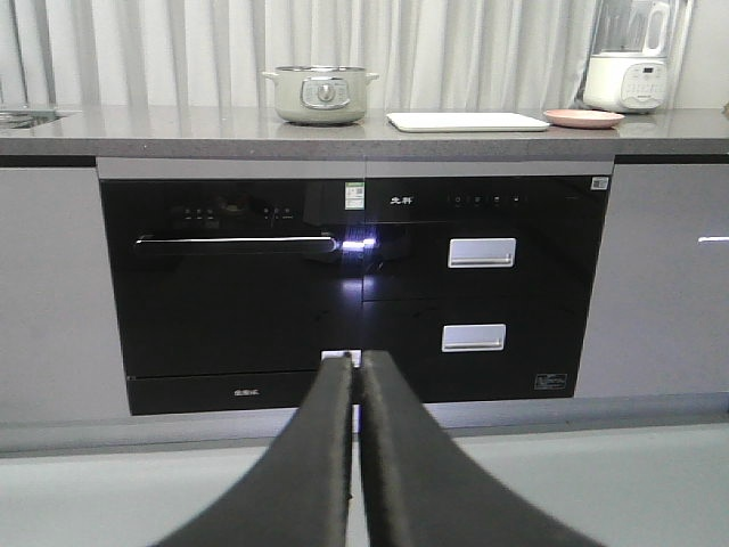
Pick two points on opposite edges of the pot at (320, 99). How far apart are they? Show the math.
Physical span ≈ 13.4 cm
Endpoints: (320, 66), (320, 123)
Apparent span = 123 − 66 = 57 px
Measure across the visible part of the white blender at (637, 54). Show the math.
Physical span ≈ 22.5 cm
Endpoints: (593, 49), (666, 58)
Apparent span = √((666 − 593)² + (58 − 49)²) = 74 px
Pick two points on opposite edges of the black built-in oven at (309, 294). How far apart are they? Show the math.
Physical span ≈ 115.7 cm
Endpoints: (115, 297), (589, 292)
Apparent span = √((589 − 115)² + (297 − 292)²) = 474 px
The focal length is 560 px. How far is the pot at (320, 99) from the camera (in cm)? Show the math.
Distance = focal length × physical span / apparent span = 560 × 13.4 / 57 = 131.6 cm
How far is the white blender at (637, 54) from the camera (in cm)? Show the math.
Distance = focal length × physical span / apparent span = 560 × 22.5 / 74 = 170.3 cm
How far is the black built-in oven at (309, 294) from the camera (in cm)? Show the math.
Distance = focal length × physical span / apparent span = 560 × 115.7 / 474 = 136.7 cm
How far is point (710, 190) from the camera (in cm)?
136.3
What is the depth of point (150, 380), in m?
1.396
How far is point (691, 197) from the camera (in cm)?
136.5
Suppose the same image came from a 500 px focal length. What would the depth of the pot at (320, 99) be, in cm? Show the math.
Distance = focal length × physical span / apparent span = 500 × 13.4 / 57 = 117.5 cm
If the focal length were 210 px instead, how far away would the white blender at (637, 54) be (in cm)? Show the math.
Distance = focal length × physical span / apparent span = 210 × 22.5 / 74 = 63.9 cm
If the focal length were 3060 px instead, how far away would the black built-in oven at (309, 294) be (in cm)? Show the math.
Distance = focal length × physical span / apparent span = 3060 × 115.7 / 474 = 746.9 cm
